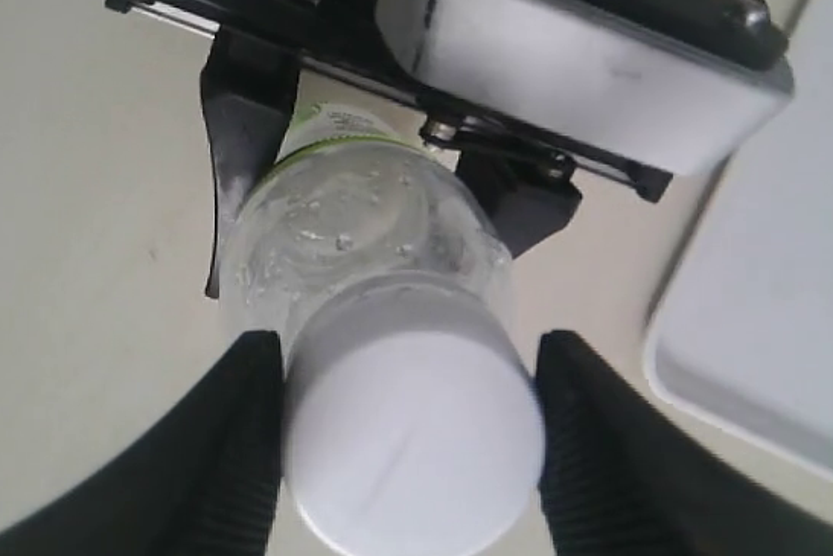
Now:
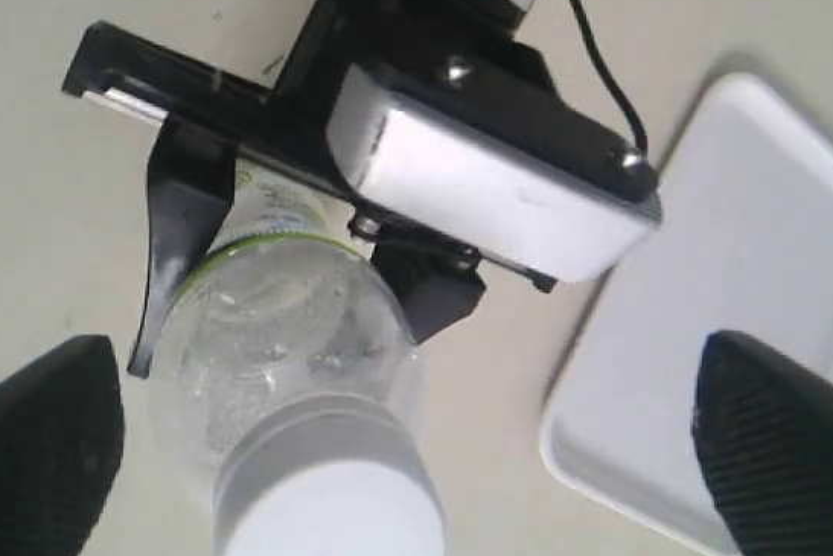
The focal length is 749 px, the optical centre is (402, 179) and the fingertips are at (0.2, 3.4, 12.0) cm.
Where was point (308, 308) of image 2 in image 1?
[379, 203]
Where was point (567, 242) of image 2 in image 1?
[675, 122]
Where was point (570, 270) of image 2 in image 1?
[679, 158]
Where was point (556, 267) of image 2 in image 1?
[663, 156]
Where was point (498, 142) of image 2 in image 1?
[579, 3]
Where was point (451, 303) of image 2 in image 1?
[543, 215]
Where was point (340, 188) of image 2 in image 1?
[403, 86]
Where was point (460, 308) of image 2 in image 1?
[554, 220]
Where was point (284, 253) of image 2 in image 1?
[350, 153]
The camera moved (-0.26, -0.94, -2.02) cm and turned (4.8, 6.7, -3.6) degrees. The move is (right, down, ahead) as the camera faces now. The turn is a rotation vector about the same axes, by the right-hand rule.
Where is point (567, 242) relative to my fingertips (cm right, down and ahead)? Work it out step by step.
In image 1: (675, 122)
Lens distortion: small
With the camera's turn undone = (675, 122) rotated by (-4.8, -6.7, 3.6) degrees = (580, 200)
Parallax in y = 200 − 242 = -42 px
Pixels from centre = 200 − 179 = 21 px
Depth = (focal length × move down − pixels from centre × move ahead) / parallax = (749 × (-0.94) − 21 × (-2.02)) / (-42) = (-704.06 − (-42.42)) / (-42) = -661.64 / (-42) = 15.8 cm
Right of the camera = (x − centre x) × depth / focal length = (567 − 402) × 15.8 / 749 = 3.5 cm
Down from the camera = (y − centre y) × depth / focal length = (242 − 179) × 15.8 / 749 = 1.3 cm
From the fingertips = (right, down, depth) − fingertips = (3.5, 1.3, 15.8) − (0.2, 3.4, 12.0) = (3.3, -2.1, 3.8) cm
Between the fingers? no
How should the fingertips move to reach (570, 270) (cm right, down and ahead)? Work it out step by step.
In image 1: (679, 158)
Lens distortion: small
With the camera's turn undone = (679, 158) rotated by (-4.8, -6.7, 3.6) degrees = (582, 235)
Parallax in y = 235 − 270 = -35 px
Pixels from centre = 235 − 179 = 56 px
Depth = (focal length × move down − pixels from centre × move ahead) / parallax = (749 × (-0.94) − 56 × (-2.02)) / (-35) = (-704.06 − (-113.12)) / (-35) = -590.94 / (-35) = 16.9 cm
Right of the camera = (x − centre x) × depth / focal length = (570 − 402) × 16.9 / 749 = 3.8 cm
Down from the camera = (y − centre y) × depth / focal length = (270 − 179) × 16.9 / 749 = 2.1 cm
From the fingertips = (right, down, depth) − fingertips = (3.8, 2.1, 16.9) − (0.2, 3.4, 12.0) = (3.6, -1.3, 4.9) cm
Between the fingers? no
